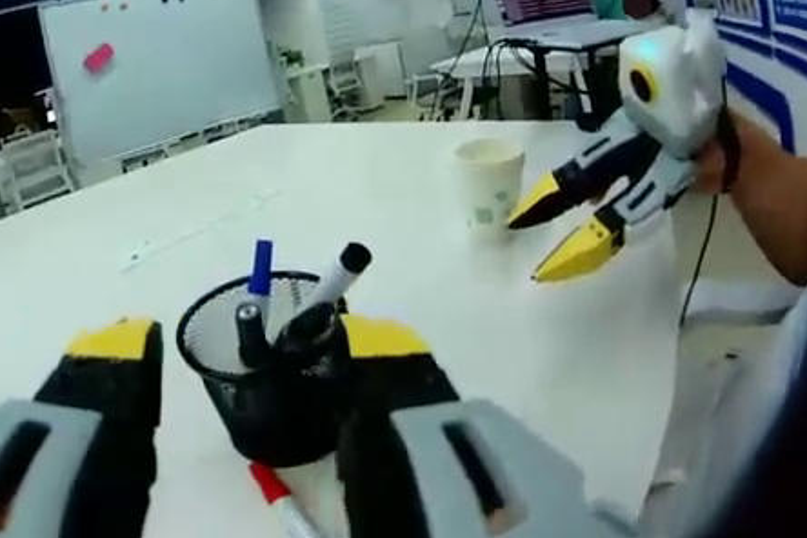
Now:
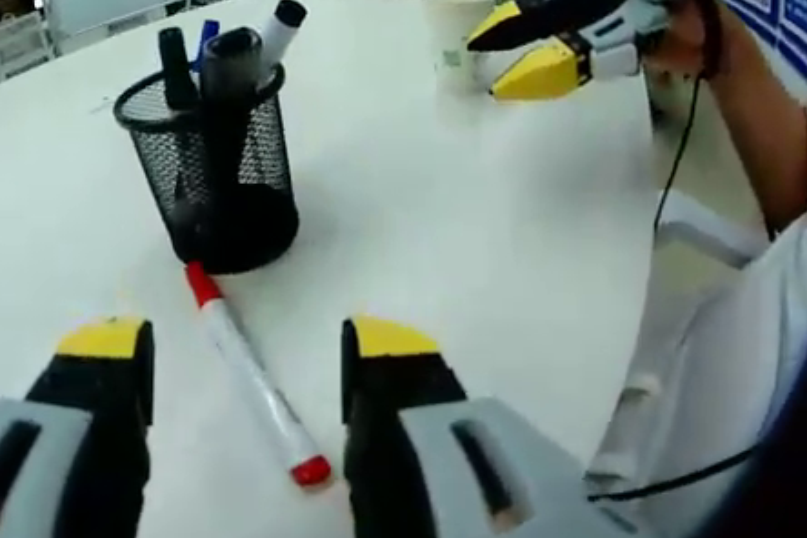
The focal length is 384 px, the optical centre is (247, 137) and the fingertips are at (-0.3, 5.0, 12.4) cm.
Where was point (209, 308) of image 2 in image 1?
[279, 504]
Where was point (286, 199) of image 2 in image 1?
[341, 384]
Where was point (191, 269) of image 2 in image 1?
[256, 467]
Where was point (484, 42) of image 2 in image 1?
[524, 220]
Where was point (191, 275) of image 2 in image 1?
[256, 472]
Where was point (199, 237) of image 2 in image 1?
[255, 423]
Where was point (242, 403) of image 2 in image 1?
out of view
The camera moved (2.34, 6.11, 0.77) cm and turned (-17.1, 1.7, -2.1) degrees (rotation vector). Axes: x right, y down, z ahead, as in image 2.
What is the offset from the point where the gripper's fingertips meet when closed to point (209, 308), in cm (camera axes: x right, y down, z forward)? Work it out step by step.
Match in image 1: (279, 504)
Lens distortion: too large to triangulate
Estimated depth ≈ 17.0 cm
Right of the camera ≈ -1.8 cm
Down from the camera ≈ 8.2 cm
From the fingertips = (right, down, depth) - fingertips = (-1.8, 8.2, 17.0) - (-0.3, 5.0, 12.4) = (-1.5, 3.2, 4.6) cm
If I closed now, would that point be between the fingertips? no
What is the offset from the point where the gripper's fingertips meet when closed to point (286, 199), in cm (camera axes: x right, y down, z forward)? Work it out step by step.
Match in image 1: (341, 384)
Lens distortion: too large to triangulate
Estimated depth ≈ 20.7 cm
Right of the camera = (x - centre x) * depth / focal length = (286 - 247) * 20.7 / 384 = 2.1 cm
Down from the camera = (y - centre y) * depth / focal length = (199 - 137) * 20.7 / 384 = 3.3 cm
From the fingertips = (right, down, depth) - fingertips = (2.1, 3.3, 20.7) - (-0.3, 5.0, 12.4) = (2.4, -1.7, 8.3) cm
If I closed now, would that point be between the fingertips? no
